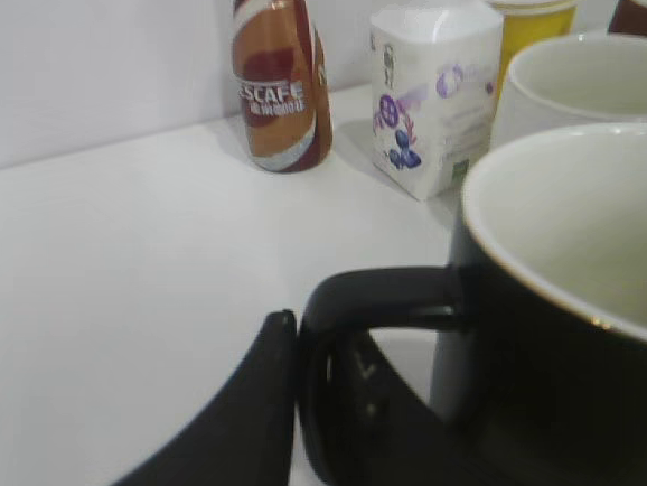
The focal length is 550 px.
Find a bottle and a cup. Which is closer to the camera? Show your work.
Bottle: at (279, 56), depth ≈ 30.9 cm
Cup: at (542, 302), depth ≈ 7.9 cm
Depths: 7.9 < 30.9
Closer to the camera: cup
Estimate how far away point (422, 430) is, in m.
0.07
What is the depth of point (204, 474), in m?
0.06
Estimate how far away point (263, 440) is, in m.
0.07
